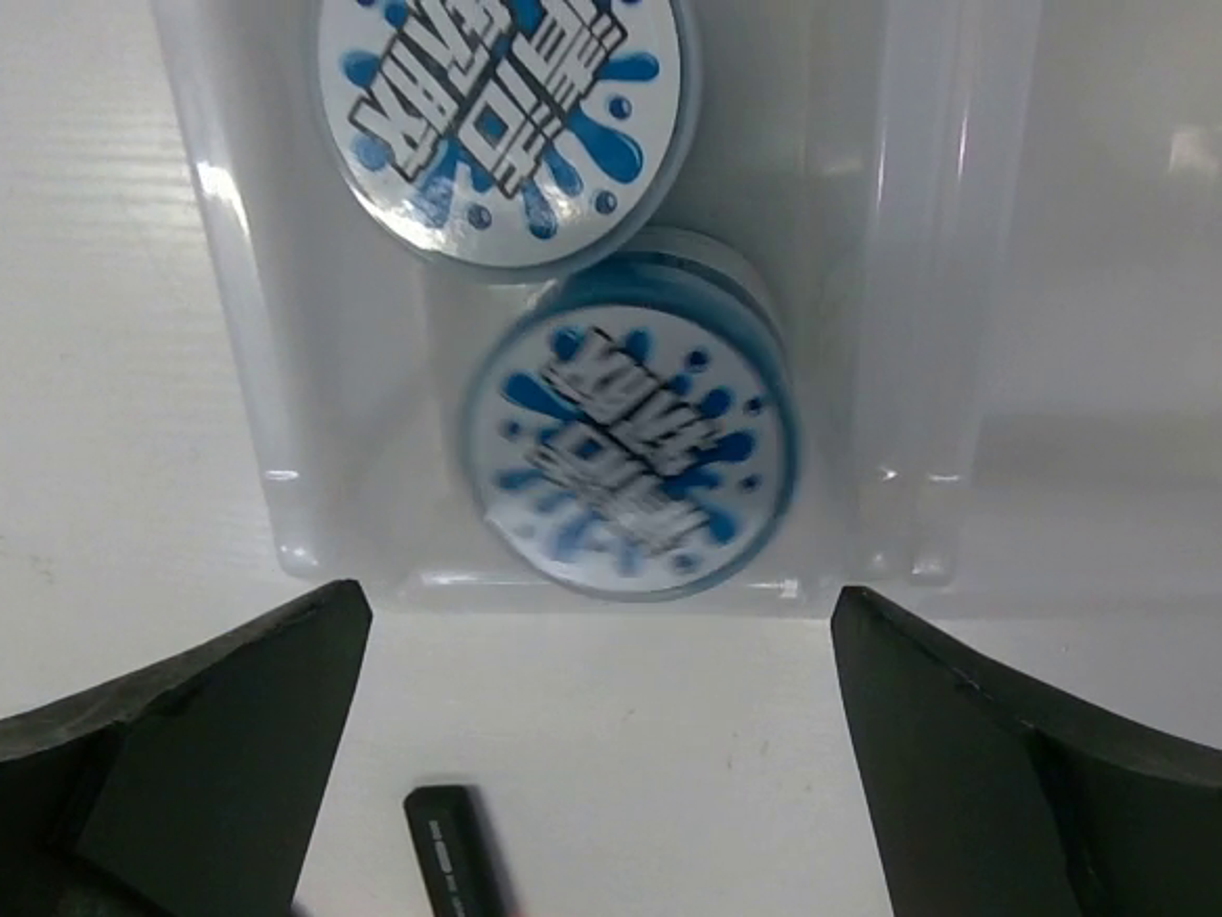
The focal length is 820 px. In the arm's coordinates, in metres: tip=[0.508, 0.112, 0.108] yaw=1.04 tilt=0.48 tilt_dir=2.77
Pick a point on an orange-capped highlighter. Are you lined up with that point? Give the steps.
Orange-capped highlighter: pixel (467, 909)
Spot straight below the gripper: (604, 564)
Offset right in the picture ≈ -0.060 m
Offset up in the picture ≈ -0.178 m
Picture right, in the arm's axes = (cos(yaw), sin(yaw)) = (cos(1.04), sin(1.04)) = (0.506, 0.862)
Picture up, in the arm's axes = (-sin(yaw), cos(yaw)) = (-0.862, 0.506)
Move = offset right * picture right + offset up * picture up = -0.060 * (0.506, 0.862) + (-0.178) * (-0.862, 0.506) = (0.123, -0.142) m
New position = tip + move = (0.508, 0.112) + (0.123, -0.142) = (0.631, -0.030) m
Length of the move = sqrt(0.123^2 + (-0.142)^2) = 0.188 m
Lined up (within 0.02 m)? 0.188 >= 0.02, so no
